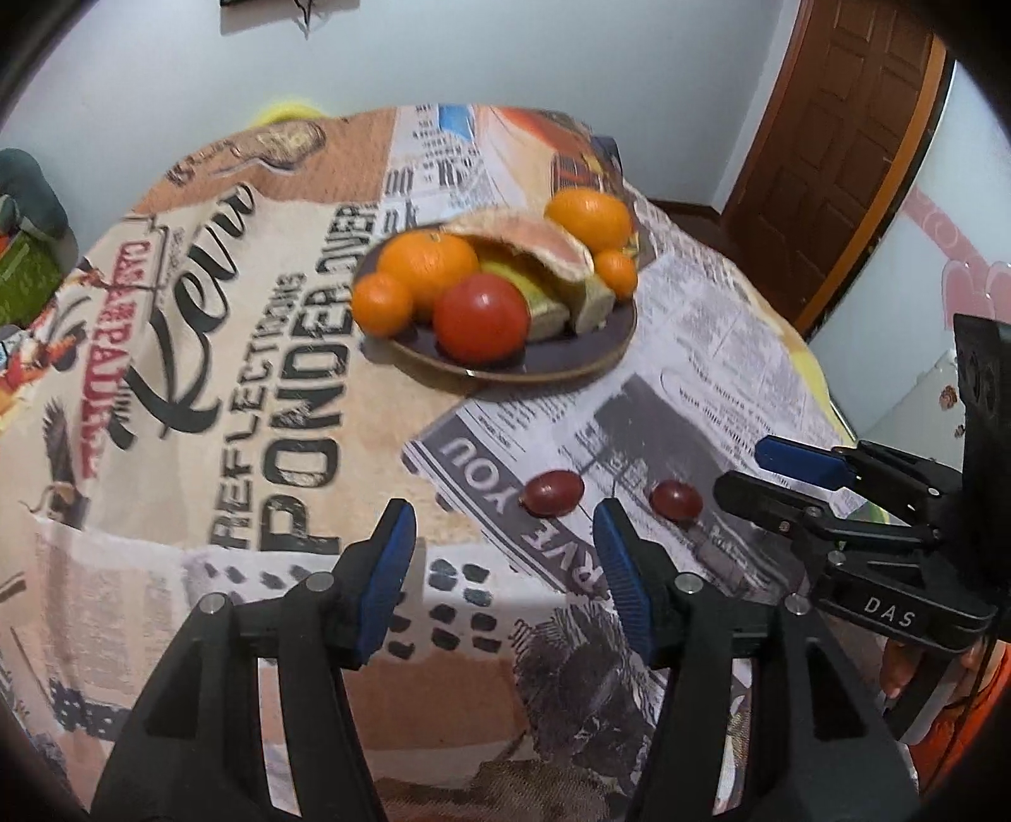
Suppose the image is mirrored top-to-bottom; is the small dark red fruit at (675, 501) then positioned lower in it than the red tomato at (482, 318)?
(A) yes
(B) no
B
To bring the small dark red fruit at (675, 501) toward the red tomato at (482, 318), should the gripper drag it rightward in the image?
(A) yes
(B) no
B
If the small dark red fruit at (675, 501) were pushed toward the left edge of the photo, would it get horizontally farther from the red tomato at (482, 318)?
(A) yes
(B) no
B
